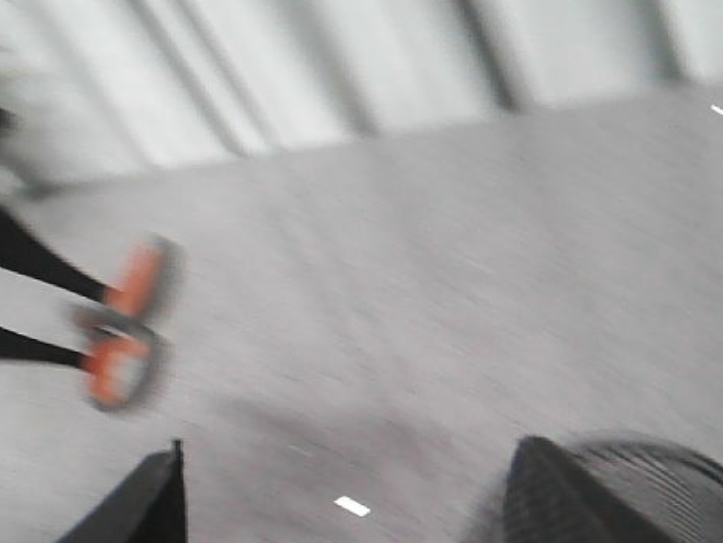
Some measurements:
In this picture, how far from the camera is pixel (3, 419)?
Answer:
About 63.4 centimeters.
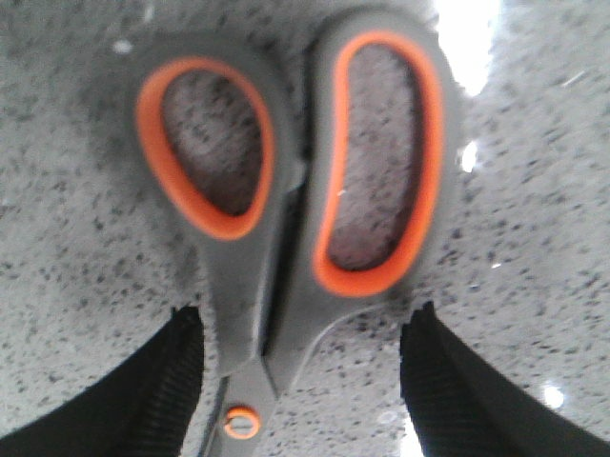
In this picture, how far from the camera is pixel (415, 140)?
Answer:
About 11.5 centimeters.
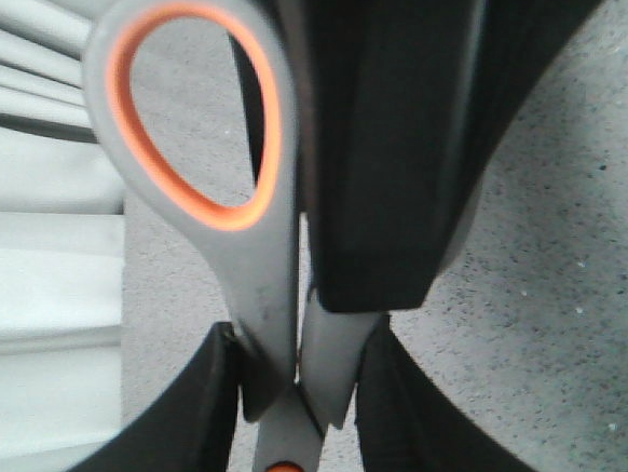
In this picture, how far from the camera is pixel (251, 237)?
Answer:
About 8.8 centimeters.
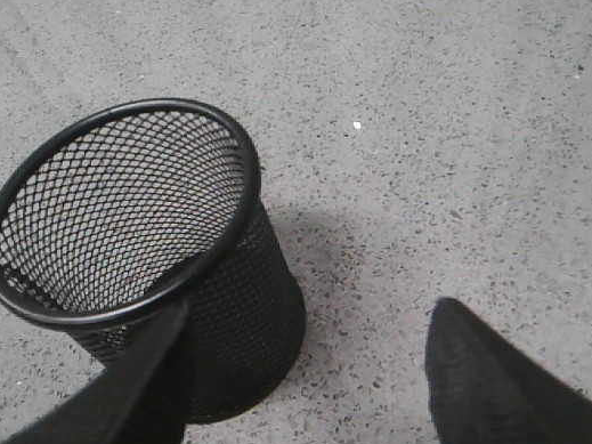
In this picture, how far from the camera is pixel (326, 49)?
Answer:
About 36.1 centimeters.
